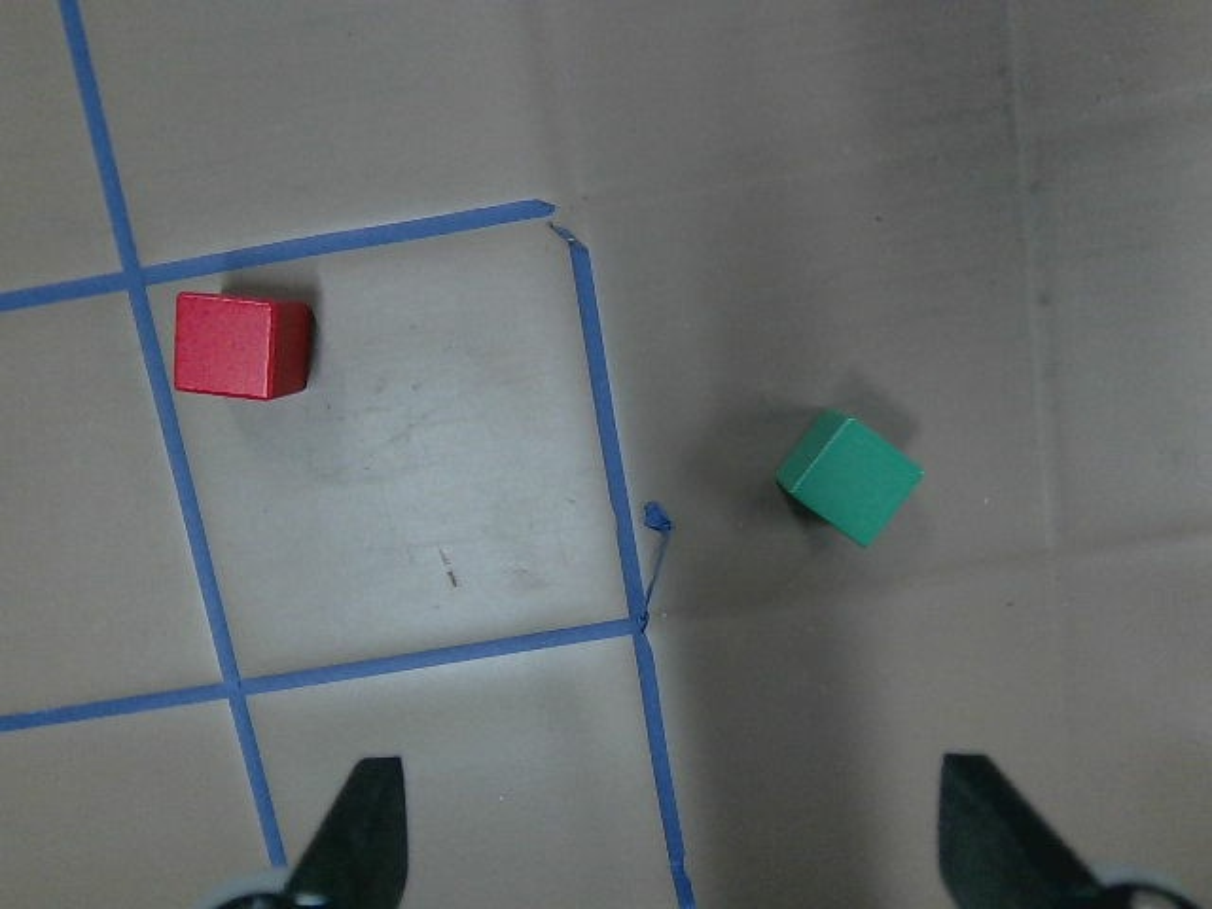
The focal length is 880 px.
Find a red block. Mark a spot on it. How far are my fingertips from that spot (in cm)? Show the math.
Where the fingertips would meet: at (679, 773), depth ≈ 16.0 cm
Red block: at (241, 349), depth ≈ 43.1 cm
Ahead = object depth − fingertip depth = 43.1 − 16.0 = 27.1 cm
Right of the fingertips ≈ -19.4 cm
Down from the fingertips ≈ -11.1 cm
Distance = √(ahead² + right² + down²) = √(27.1² + (-19.4)² + (-11.1)²) = 35.1 cm
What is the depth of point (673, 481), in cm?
49.1
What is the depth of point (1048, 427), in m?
0.484
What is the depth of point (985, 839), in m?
0.127
